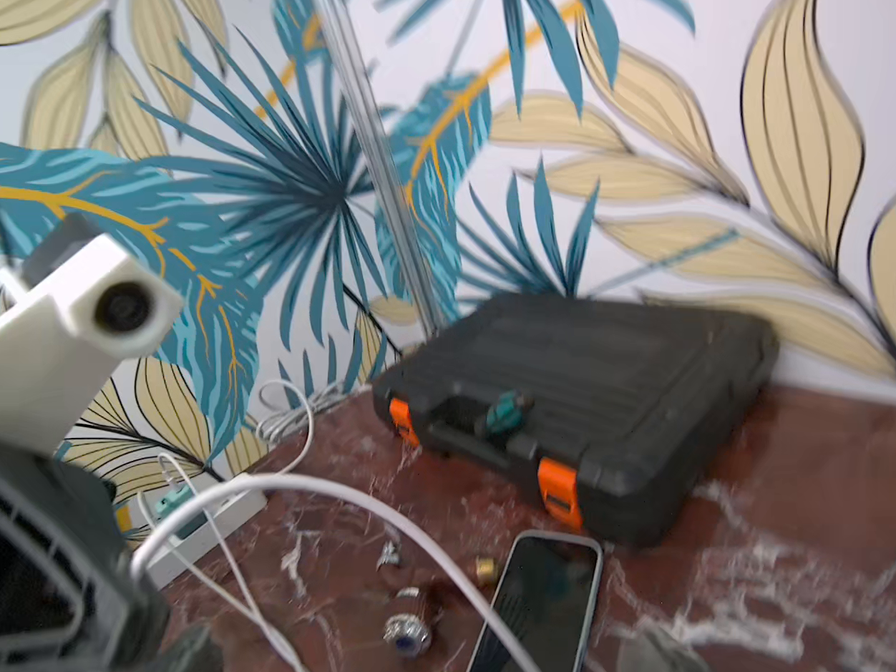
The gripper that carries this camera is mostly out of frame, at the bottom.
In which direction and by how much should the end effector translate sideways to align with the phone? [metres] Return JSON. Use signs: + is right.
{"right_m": 0.100}
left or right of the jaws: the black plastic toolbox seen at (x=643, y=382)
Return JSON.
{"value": "right"}
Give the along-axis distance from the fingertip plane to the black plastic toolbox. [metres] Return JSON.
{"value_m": 0.332}
